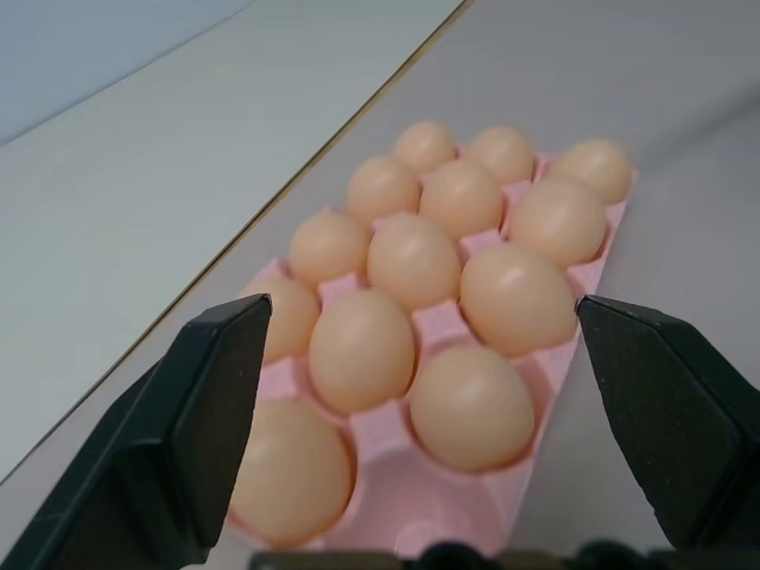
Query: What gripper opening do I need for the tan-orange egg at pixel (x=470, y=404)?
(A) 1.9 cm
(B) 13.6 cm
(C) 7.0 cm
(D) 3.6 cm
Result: (D) 3.6 cm
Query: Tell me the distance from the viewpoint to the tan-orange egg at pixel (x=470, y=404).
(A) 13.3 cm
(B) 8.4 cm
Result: (A) 13.3 cm
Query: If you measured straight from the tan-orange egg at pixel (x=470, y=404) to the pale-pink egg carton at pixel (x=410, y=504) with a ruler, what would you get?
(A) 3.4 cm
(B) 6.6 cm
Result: (A) 3.4 cm
